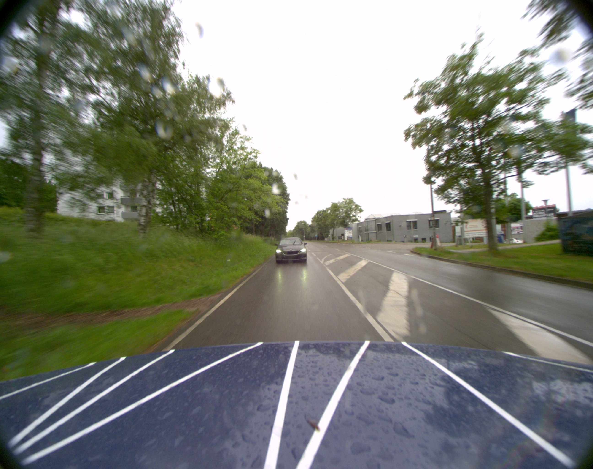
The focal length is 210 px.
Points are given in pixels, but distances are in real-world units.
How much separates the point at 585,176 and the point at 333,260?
36.0ft

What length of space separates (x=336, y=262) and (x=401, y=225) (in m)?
35.2

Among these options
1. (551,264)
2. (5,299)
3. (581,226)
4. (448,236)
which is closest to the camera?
(5,299)

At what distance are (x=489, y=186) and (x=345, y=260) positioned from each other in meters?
7.61

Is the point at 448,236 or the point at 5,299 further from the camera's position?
the point at 448,236

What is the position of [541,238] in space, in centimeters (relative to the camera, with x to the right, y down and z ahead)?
(1798, 9, 1534)

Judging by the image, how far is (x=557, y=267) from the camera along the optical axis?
678cm

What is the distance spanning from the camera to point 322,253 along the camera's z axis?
57.1 ft

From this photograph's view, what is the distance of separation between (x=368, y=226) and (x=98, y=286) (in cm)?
4921

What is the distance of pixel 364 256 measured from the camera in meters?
14.2

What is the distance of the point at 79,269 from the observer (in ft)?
19.0

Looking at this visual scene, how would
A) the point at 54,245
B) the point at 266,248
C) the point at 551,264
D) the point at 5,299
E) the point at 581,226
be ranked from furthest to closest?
the point at 266,248
the point at 581,226
the point at 551,264
the point at 54,245
the point at 5,299

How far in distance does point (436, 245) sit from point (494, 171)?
5.93 metres

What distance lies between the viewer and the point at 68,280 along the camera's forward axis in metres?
5.14

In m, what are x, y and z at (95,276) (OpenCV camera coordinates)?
(-5.77, 1.12, 5.96)

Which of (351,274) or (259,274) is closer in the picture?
(351,274)

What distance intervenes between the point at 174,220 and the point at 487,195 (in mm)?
22366

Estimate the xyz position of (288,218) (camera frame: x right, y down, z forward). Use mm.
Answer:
(-2134, -4028, 46890)

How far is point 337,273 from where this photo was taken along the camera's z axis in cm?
872

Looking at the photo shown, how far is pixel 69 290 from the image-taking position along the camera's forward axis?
4.96m

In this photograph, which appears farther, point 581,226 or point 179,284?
point 581,226

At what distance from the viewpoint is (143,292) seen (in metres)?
6.00

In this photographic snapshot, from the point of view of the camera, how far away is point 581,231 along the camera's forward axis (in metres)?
9.65
